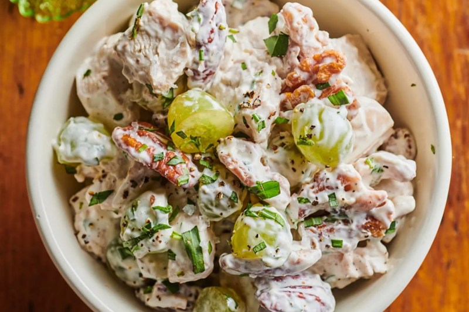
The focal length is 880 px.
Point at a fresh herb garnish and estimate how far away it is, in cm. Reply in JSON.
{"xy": [194, 249], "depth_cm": 28.3}
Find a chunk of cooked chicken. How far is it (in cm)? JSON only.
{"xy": [105, 86], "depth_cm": 29.9}
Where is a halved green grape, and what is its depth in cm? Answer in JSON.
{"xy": [322, 133], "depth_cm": 27.4}
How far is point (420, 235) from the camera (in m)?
0.293
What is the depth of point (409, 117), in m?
0.307
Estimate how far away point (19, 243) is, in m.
0.353
